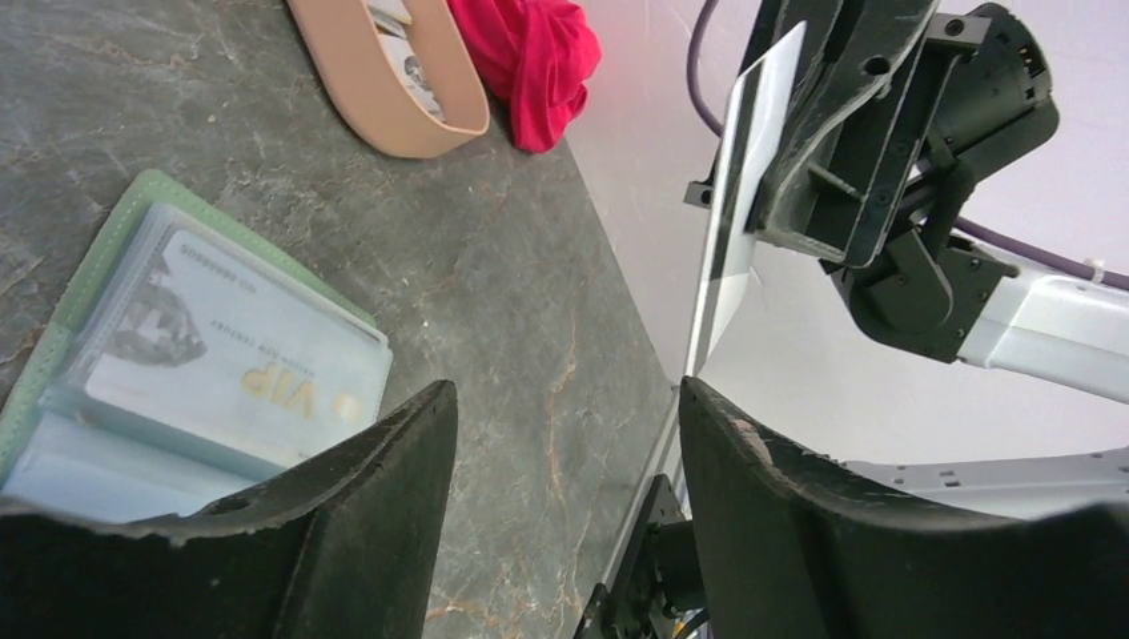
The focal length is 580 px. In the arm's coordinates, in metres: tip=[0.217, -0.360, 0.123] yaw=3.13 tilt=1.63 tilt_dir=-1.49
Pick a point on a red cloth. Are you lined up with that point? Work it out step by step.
Red cloth: pixel (530, 40)
Spot straight below the gripper: (270, 505)
Offset right in the image ≈ 0.018 m
Offset up in the image ≈ 0.381 m
Image right, in the arm's axes = (cos(yaw), sin(yaw)) = (cos(3.13), sin(3.13)) = (-1.000, 0.012)
Image up, in the arm's axes = (-sin(yaw), cos(yaw)) = (-0.012, -1.000)
Move = offset right · image right + offset up · image up = 0.018 · (-1.000, 0.012) + 0.381 · (-0.012, -1.000) = (-0.023, -0.381) m
Target = tip + move = (0.217, -0.360) + (-0.023, -0.381) = (0.194, -0.741) m
Distance to move = √((-0.023)² + (-0.381)²) = 0.382 m
Lined up (within 0.02 m)? 0.382 ≥ 0.02, so no
